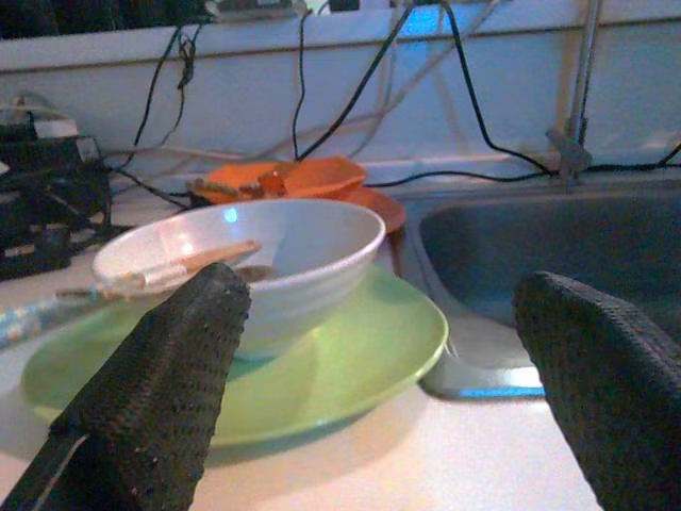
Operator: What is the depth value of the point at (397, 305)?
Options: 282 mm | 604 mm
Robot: 282 mm
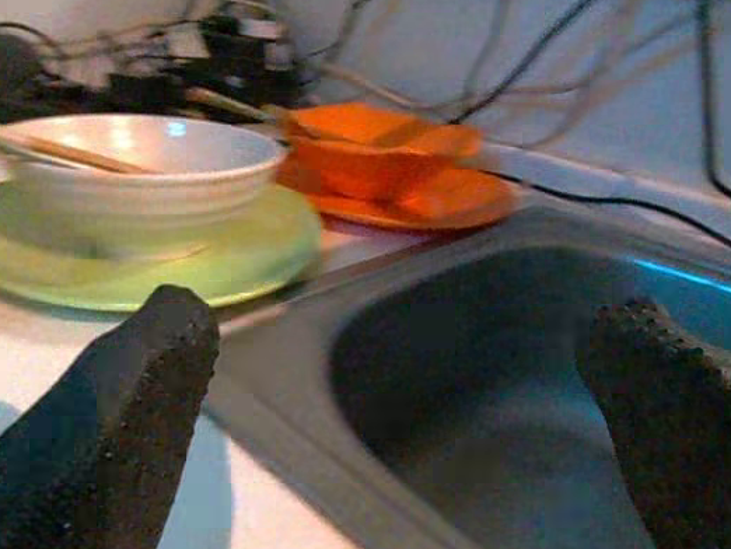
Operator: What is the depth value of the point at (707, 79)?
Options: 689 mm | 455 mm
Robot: 455 mm
